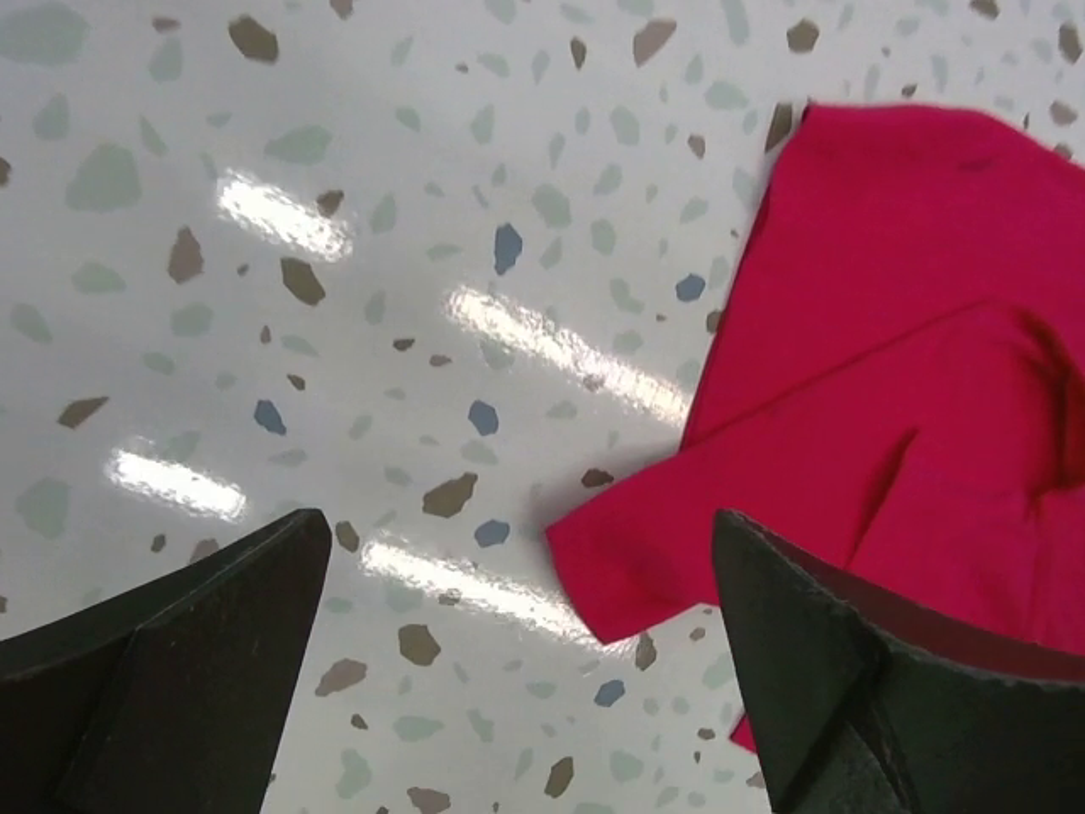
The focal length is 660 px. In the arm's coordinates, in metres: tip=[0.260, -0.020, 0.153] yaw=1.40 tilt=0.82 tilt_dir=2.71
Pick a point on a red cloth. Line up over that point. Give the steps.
Red cloth: at (887, 414)
Where the gripper would land: (444, 450)
Error right in the picture ≈ 0.230 m
Error up in the picture ≈ 0.012 m
Picture right, in the arm's axes = (cos(yaw), sin(yaw)) = (cos(1.40), sin(1.40)) = (0.170, 0.985)
Picture up, in the arm's axes = (-sin(yaw), cos(yaw)) = (-0.985, 0.170)
Move = error right · picture right + error up · picture up = 0.230 · (0.170, 0.985) + 0.012 · (-0.985, 0.170) = (0.027, 0.229) m
Goal = tip + move = (0.260, -0.020) + (0.027, 0.229) = (0.287, 0.209) m
Length of the move = √(0.027² + 0.229²) = 0.231 m
Lined up before the move (within 0.02 m)? 0.231 ≥ 0.02, so no
